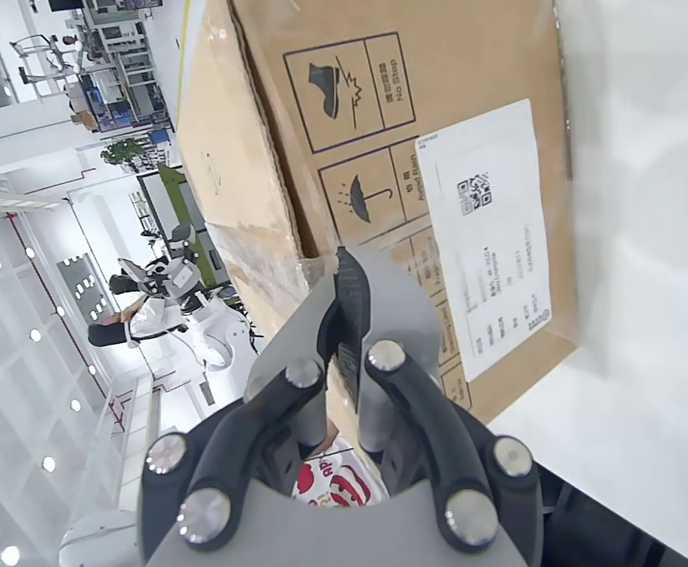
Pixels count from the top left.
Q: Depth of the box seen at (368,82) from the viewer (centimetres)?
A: It's about 12.5 cm away.
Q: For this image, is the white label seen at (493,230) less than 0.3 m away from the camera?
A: Yes.
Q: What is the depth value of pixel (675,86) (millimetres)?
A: Somewhere near 135 mm.
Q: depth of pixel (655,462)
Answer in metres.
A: It's roughly 0.220 m from the lens.
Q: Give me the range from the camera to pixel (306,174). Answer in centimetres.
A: 12.4 cm, roughly.
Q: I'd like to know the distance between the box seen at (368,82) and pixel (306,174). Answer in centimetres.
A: Close to 4.1 cm.
